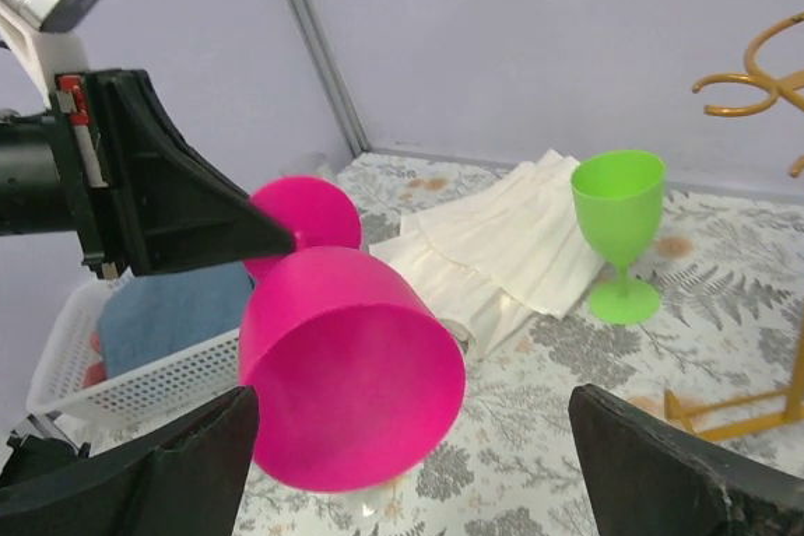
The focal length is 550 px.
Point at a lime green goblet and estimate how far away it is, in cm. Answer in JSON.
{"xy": [615, 185], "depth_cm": 54.8}
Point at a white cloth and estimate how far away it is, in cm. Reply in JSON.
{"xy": [498, 255], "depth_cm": 65.9}
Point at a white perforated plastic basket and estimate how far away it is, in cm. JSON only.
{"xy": [199, 372], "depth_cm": 65.5}
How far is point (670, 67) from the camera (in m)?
0.659
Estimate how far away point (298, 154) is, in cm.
102.2
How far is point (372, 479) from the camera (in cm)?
21.6
